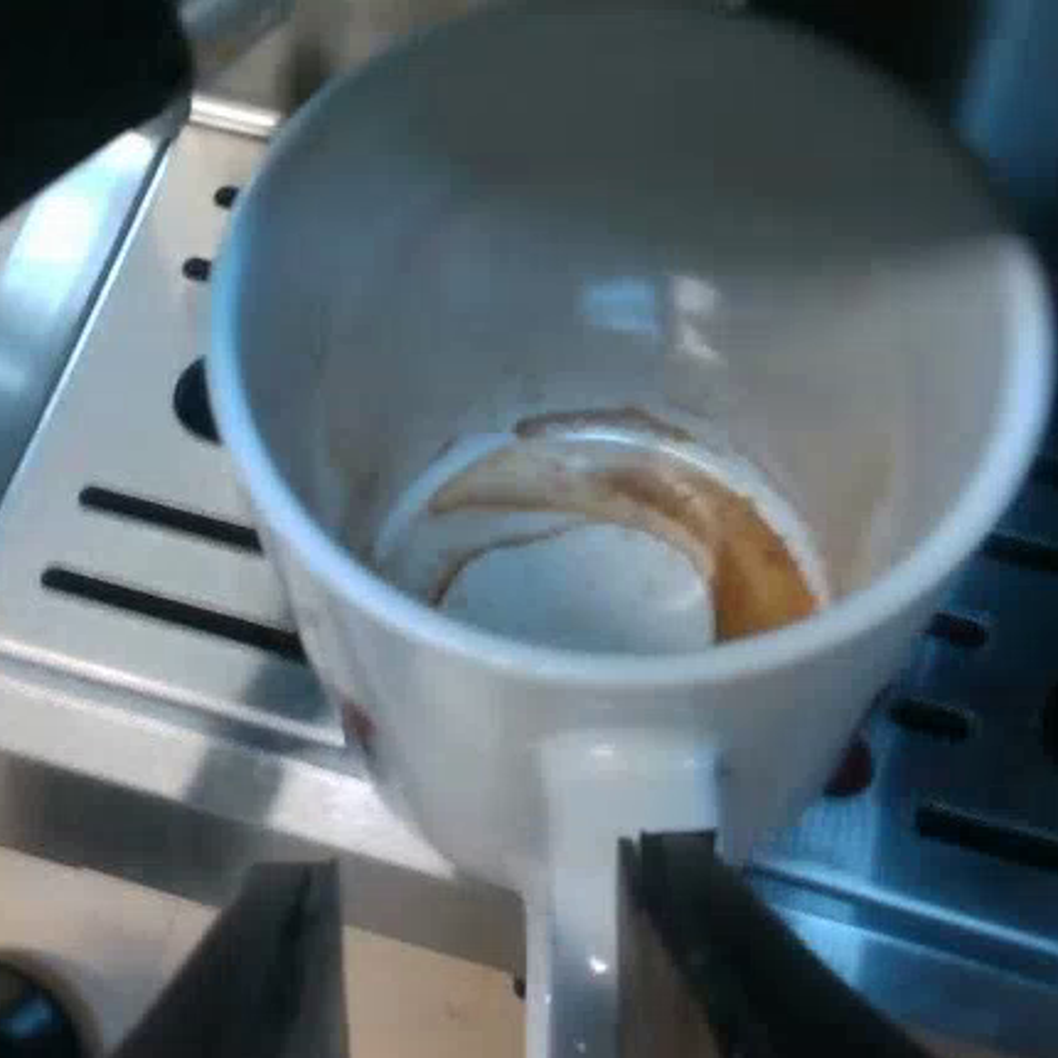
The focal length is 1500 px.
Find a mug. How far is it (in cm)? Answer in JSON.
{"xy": [653, 227], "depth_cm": 18.2}
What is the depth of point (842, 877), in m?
0.217
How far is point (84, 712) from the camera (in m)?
0.232
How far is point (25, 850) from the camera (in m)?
0.264
